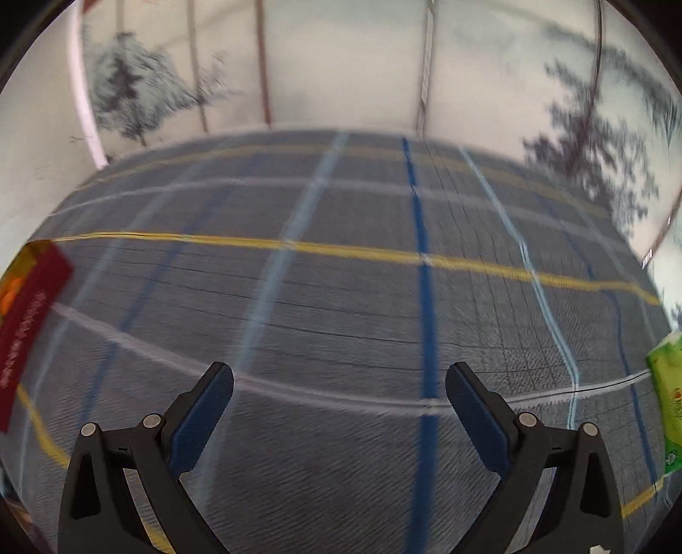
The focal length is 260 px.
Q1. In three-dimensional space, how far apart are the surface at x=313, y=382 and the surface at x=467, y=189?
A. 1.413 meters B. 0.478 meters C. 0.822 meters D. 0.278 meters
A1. D

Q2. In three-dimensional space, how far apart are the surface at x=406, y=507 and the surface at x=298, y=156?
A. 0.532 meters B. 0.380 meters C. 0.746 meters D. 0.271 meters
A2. B

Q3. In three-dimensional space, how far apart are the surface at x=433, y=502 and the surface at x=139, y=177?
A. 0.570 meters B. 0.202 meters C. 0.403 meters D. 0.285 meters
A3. A

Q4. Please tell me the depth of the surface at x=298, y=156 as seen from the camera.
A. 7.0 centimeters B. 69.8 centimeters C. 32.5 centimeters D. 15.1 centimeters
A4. C

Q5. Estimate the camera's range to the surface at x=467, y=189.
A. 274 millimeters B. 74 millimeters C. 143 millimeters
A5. A

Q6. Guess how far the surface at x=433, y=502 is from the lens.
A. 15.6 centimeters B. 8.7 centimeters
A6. B

